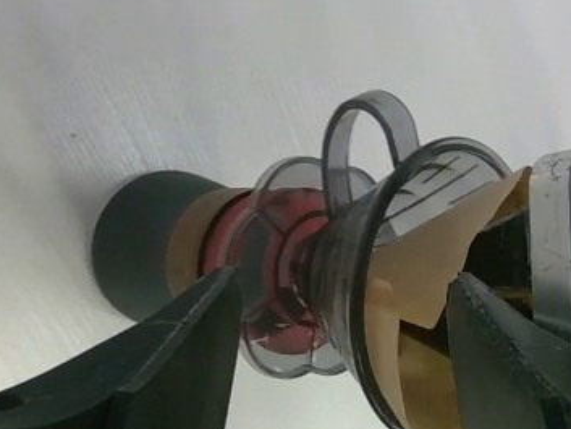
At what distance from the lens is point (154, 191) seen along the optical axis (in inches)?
13.50

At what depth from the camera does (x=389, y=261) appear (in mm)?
187

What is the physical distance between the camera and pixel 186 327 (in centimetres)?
10.8

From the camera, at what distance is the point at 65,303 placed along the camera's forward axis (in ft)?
1.132

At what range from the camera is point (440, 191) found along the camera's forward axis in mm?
205

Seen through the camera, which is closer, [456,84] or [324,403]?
[324,403]

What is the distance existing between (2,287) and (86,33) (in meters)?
0.139

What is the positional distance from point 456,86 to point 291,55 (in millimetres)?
177

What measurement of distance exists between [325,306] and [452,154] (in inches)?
2.58

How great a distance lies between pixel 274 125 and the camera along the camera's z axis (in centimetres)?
42.0

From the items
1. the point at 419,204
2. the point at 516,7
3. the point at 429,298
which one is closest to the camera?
the point at 429,298

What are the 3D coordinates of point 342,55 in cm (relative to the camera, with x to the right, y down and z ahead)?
(4.1, -11.4, 45.2)

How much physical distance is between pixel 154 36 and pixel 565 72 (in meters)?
0.456

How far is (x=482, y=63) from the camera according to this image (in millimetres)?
552

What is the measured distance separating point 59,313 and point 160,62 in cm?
15.1

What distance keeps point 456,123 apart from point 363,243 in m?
0.377

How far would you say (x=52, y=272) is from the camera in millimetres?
340

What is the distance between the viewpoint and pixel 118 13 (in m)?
0.355

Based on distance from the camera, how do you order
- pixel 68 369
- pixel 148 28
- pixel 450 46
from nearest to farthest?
pixel 68 369
pixel 148 28
pixel 450 46

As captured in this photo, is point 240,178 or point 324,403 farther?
point 324,403

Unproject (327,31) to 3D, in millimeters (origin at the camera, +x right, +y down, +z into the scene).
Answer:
(30, -129, 444)

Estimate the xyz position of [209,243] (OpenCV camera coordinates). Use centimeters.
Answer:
(-3.3, 1.3, 28.3)

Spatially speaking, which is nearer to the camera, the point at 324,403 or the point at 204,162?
the point at 204,162
